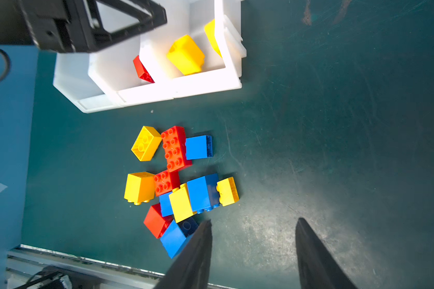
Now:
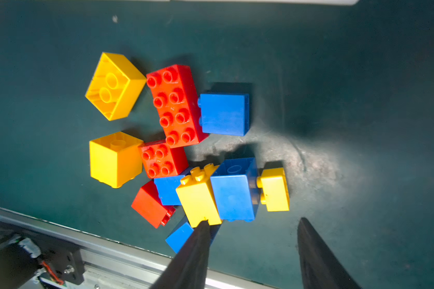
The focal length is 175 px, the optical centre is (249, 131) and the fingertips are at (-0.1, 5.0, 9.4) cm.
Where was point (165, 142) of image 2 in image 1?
[167, 169]
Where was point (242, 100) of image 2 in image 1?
[205, 137]
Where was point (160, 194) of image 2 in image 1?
[162, 208]
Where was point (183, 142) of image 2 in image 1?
[176, 166]
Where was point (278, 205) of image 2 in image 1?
[228, 200]
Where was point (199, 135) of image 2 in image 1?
[185, 161]
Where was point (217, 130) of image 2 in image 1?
[194, 157]
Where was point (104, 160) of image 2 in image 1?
[133, 184]
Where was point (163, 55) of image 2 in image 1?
[172, 124]
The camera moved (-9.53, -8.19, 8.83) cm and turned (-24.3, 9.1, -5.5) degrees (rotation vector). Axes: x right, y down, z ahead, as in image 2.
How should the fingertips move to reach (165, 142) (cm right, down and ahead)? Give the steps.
Same point in image 1: (167, 169)
Lens distortion: small
Corrected for the turn = (167, 169) rotated by (24.3, -9.1, 5.5) degrees = (129, 83)
Disparity in y = 83 - 142 = -59 px
Pixels from centre = 83 - 131 = -48 px
Depth = (focal length * move down - pixels from centre * move ahead) / disparity = (175 * (-8.19) - (-48) * 8.83) / (-59) = (-1433.25 - (-423.84)) / (-59) = -1009.41 / (-59) = 17.1 cm
Right of the camera = (x - centre x) * depth / focal length = (165 - 249) * 17.1 / 175 = -8.2 cm
Down from the camera = (y - centre y) * depth / focal length = (142 - 131) * 17.1 / 175 = 1.1 cm
From the fingertips = (right, down, depth) - fingertips = (-8.2, 1.1, 17.1) - (-0.1, 5.0, 9.4) = (-8.1, -3.9, 7.7) cm
Is that point where the fingertips would close? no
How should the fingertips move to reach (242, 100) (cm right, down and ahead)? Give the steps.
Same point in image 1: (205, 137)
Lens distortion: small
Corrected for the turn = (205, 137) rotated by (24.3, -9.1, 5.5) degrees = (172, 50)
Disparity in x = 172 - 242 = -70 px
Pixels from centre = 172 - 249 = -77 px
Depth = (focal length * move right - pixels from centre * move ahead) / disparity = (175 * (-9.53) - (-77) * 8.83) / (-70) = (-1667.75 - (-679.91)) / (-70) = -987.84 / (-70) = 14.1 cm
Right of the camera = (x - centre x) * depth / focal length = (242 - 249) * 14.1 / 175 = -0.6 cm
Down from the camera = (y - centre y) * depth / focal length = (100 - 131) * 14.1 / 175 = -2.5 cm
From the fingertips = (right, down, depth) - fingertips = (-0.6, -2.5, 14.1) - (-0.1, 5.0, 9.4) = (-0.5, -7.5, 4.7) cm
Is that point where the fingertips would close? no
